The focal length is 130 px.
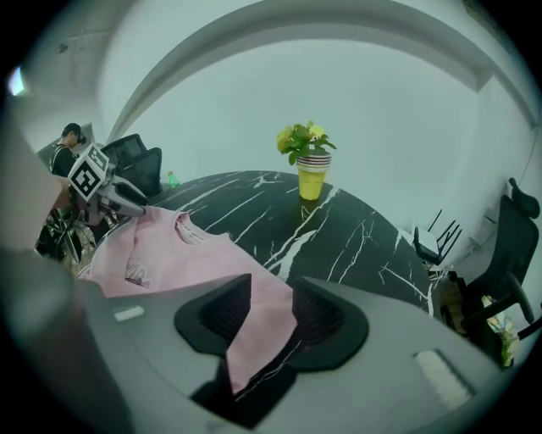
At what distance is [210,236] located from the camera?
0.203m

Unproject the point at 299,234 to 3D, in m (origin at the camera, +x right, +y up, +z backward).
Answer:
(0.042, -0.035, -0.211)

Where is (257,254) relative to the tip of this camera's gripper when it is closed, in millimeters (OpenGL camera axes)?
(-19, -8, -76)

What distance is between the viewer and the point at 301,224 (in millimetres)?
230

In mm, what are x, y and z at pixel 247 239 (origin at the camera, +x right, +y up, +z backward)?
(-45, -43, -208)

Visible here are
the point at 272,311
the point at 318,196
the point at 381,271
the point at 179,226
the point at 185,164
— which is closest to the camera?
the point at 272,311

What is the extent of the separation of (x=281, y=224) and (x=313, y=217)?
6.5 cm

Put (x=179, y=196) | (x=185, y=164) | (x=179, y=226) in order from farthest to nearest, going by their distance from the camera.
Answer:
1. (x=185, y=164)
2. (x=179, y=196)
3. (x=179, y=226)

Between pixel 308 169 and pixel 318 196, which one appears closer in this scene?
pixel 308 169

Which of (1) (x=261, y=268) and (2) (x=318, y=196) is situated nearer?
(1) (x=261, y=268)

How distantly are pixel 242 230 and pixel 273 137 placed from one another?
57.6 cm

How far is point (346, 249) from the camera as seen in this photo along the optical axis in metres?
0.178

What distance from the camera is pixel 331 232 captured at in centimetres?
20.8

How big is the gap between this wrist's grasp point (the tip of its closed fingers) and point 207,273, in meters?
0.097

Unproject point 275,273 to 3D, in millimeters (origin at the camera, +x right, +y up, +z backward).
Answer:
(1, -78, -158)

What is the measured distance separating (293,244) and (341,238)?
3.26 inches

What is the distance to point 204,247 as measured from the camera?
0.179m

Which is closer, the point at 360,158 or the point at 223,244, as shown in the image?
the point at 223,244

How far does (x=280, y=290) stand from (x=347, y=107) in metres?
0.697

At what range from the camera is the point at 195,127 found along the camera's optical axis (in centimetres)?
70.5

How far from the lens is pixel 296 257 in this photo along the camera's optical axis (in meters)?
0.176

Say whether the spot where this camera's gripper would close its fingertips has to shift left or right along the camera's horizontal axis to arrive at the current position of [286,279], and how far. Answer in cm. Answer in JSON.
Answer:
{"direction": "right", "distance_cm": 2.2}

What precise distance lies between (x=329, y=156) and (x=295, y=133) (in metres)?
0.082

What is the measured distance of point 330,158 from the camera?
0.770 feet

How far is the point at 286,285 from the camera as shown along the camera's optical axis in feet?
0.455

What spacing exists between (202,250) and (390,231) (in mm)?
335

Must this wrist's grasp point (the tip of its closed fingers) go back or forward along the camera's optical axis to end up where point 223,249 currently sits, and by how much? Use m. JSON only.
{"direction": "forward", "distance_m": 0.072}
